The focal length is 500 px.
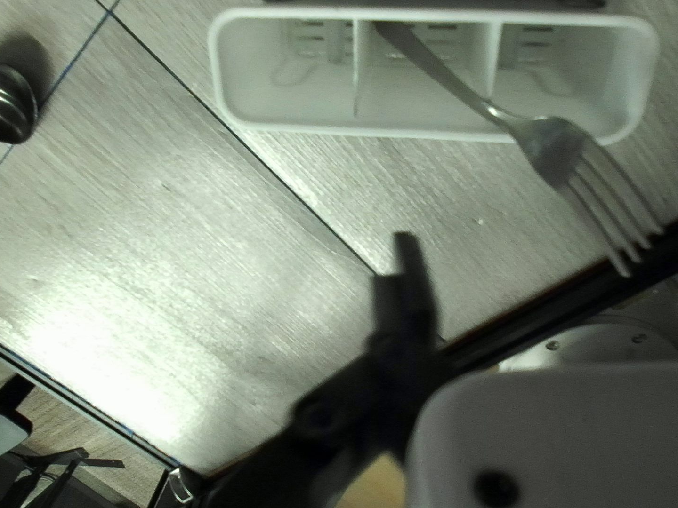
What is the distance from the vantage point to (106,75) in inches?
11.88

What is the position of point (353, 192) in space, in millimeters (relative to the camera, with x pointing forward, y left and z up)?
(323, -9, 39)

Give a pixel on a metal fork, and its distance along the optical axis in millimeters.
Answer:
(539, 138), 174 millimeters

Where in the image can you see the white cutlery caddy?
(635, 77)

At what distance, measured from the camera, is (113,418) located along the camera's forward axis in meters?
0.489

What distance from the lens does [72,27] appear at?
289 mm

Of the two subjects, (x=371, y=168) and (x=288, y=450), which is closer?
(x=288, y=450)

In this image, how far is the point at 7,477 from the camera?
6.892 ft

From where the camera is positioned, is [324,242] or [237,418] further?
[237,418]

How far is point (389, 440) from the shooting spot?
0.370 ft

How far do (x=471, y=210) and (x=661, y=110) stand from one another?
11.5 cm

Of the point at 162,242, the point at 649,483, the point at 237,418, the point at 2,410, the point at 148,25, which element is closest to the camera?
the point at 649,483

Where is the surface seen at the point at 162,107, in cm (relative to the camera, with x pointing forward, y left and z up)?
(30.8, 10.5, 8.8)

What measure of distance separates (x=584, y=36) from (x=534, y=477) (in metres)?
0.175

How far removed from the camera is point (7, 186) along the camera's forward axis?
0.355 m

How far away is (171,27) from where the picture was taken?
0.925 ft

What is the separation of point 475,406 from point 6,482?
2.592 meters

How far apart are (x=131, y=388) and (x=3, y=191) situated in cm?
19.7

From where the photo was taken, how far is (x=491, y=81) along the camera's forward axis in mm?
184
